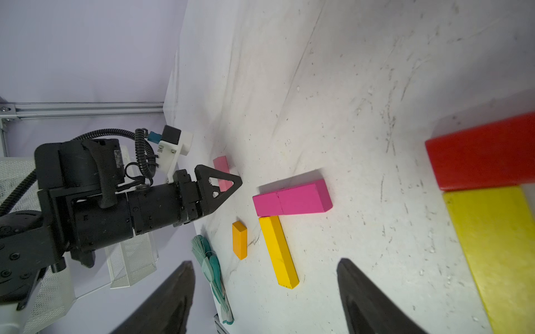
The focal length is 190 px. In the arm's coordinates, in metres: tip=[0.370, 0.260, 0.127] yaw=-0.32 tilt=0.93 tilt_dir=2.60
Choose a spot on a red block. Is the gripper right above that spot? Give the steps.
Red block: at (480, 156)
Where the gripper would land: (370, 202)
Offset right in the image ≈ 0.054 m
Offset up in the image ≈ 0.051 m
Image right, in the arm's axes = (cos(yaw), sin(yaw)) = (cos(-0.32), sin(-0.32)) = (0.949, -0.315)
Image up, in the arm's axes = (-sin(yaw), cos(yaw)) = (0.315, 0.949)
Move = offset right × image right + offset up × image up = 0.054 × (0.949, -0.315) + 0.051 × (0.315, 0.949) = (0.067, 0.031) m
Goal = tip + move = (0.370, 0.260) + (0.067, 0.031) = (0.437, 0.291) m
Length of the move = √(0.067² + 0.031²) = 0.074 m
Lined up (within 0.02 m)? 0.074 ≥ 0.02, so no
